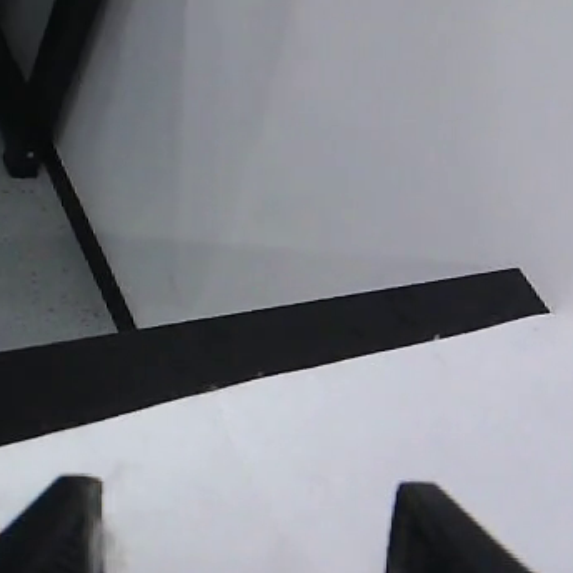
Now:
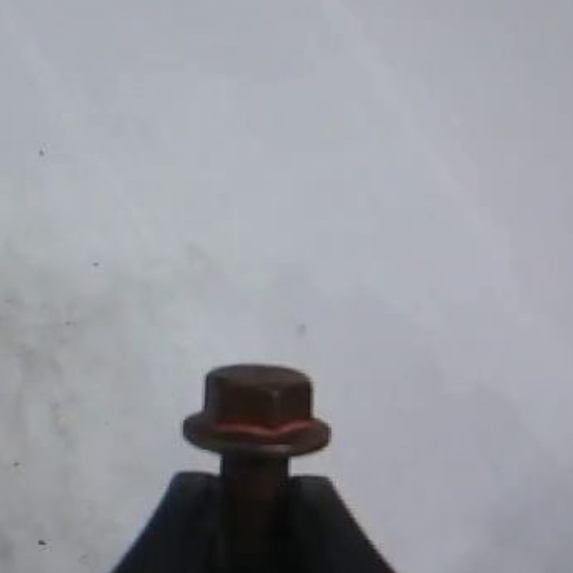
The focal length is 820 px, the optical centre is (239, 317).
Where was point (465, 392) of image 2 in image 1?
out of view
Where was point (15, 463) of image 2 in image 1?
out of view
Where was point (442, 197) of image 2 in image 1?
out of view
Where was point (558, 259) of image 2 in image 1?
out of view
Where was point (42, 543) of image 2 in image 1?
out of view
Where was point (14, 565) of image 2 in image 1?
out of view
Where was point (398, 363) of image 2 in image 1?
out of view
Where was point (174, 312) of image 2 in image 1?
out of view
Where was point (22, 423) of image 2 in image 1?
out of view
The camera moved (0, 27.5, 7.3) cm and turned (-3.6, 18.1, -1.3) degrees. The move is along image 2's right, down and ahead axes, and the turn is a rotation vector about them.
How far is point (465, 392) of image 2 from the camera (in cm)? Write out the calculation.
Match in image 1: out of view, so can't triangulate
Depth ≈ 52.9 cm
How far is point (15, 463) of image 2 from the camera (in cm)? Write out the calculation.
Match in image 1: out of view, so can't triangulate
Depth ≈ 28.8 cm
